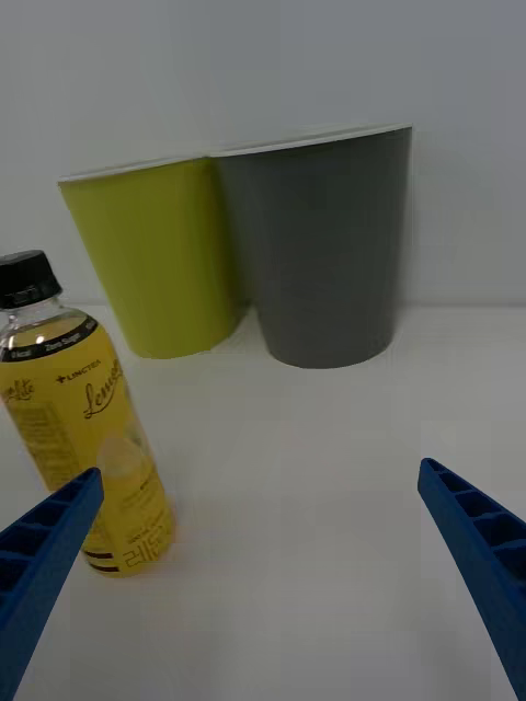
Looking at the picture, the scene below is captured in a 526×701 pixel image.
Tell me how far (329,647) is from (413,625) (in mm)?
46

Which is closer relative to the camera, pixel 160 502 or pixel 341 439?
pixel 160 502

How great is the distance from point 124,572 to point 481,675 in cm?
20.4

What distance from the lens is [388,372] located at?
17.58 inches

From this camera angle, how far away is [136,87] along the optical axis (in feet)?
1.89

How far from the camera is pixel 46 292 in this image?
21.3 cm

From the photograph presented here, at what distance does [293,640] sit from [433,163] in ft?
1.61

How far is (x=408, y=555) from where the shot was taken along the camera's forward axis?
261mm

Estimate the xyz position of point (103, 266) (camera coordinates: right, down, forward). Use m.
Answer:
(-0.181, -0.102, 0.503)

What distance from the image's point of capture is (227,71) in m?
0.52

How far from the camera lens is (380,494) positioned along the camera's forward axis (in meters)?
0.31

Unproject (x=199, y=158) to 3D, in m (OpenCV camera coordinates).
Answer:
(-0.063, -0.210, 0.459)

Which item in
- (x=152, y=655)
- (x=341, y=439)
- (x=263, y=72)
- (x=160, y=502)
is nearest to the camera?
(x=152, y=655)

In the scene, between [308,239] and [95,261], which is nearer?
[308,239]

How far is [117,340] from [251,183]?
1.133ft

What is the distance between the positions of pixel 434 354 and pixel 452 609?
285 millimetres

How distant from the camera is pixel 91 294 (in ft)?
2.56

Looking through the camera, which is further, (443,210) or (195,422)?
(443,210)

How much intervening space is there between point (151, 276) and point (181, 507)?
0.28 metres

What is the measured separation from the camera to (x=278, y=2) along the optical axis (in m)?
0.47

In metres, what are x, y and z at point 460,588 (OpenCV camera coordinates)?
(0.113, 0.132, 0.238)

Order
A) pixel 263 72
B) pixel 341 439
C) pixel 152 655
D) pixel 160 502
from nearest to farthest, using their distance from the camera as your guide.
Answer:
1. pixel 152 655
2. pixel 160 502
3. pixel 341 439
4. pixel 263 72

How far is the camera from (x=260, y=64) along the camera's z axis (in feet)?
1.65
